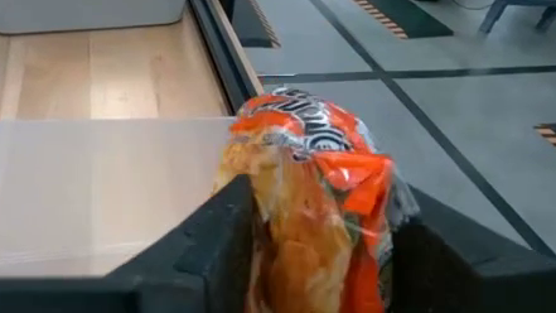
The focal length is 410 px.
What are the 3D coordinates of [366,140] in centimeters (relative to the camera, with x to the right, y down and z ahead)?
(2.2, -0.4, 10.5)

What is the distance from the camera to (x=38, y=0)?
31.3 cm

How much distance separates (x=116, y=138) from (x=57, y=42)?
131mm

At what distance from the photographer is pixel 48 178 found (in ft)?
0.770

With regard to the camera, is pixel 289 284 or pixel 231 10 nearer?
pixel 289 284

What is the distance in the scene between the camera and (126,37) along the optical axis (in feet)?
1.177

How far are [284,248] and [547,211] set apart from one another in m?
1.822

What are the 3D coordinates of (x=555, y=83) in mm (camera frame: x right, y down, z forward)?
(1607, -422, 2393)

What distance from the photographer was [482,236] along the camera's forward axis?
72mm

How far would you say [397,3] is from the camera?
2.852m

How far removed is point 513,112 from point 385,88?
26.30 inches

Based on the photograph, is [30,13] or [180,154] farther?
[30,13]

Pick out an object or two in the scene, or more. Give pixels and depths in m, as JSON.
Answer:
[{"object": "orange packet", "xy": [313, 198], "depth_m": 0.084}]

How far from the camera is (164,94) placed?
313mm

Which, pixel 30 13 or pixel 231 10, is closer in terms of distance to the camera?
pixel 30 13

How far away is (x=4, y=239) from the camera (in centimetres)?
20.4

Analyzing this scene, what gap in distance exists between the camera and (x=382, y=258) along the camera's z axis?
83 mm
